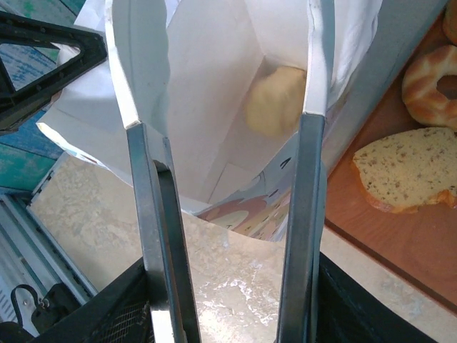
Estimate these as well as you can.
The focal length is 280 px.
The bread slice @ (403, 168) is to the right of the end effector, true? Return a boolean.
True

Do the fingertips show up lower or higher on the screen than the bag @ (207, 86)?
Lower

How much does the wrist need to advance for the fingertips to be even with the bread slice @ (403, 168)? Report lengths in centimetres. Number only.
20.4

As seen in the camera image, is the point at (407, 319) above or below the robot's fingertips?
Below

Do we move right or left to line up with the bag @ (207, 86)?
left

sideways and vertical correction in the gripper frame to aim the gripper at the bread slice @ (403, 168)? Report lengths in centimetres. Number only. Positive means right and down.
18.8, 6.7

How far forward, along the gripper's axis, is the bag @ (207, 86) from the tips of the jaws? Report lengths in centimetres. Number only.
22.3

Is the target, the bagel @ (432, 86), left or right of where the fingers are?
right

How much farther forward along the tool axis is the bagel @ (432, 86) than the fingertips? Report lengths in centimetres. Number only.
26.1

